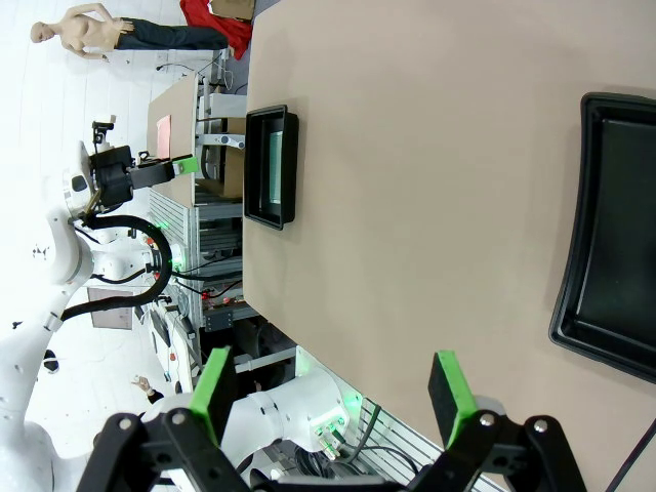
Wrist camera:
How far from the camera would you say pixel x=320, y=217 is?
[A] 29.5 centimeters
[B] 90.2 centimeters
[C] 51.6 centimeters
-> C
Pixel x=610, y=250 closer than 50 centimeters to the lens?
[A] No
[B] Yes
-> B
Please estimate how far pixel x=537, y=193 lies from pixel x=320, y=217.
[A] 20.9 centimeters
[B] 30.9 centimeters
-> B
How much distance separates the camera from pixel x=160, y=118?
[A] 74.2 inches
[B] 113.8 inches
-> A
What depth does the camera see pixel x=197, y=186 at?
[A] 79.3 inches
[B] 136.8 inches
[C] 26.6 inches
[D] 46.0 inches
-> A
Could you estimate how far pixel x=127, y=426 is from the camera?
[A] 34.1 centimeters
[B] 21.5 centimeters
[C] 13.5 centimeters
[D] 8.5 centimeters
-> D
